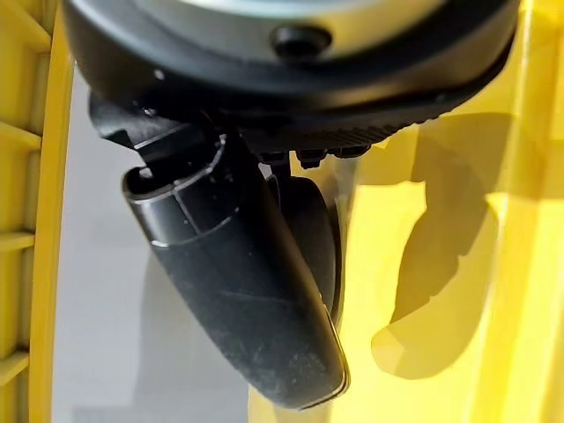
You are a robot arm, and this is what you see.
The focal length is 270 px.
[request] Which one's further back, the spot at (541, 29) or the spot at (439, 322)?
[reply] The spot at (439, 322).
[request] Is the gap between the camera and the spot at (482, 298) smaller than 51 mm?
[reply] No.
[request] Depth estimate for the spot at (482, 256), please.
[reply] Approx. 100 mm.
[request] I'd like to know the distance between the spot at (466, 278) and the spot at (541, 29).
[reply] Approx. 89 mm.
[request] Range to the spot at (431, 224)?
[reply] Approx. 120 mm.
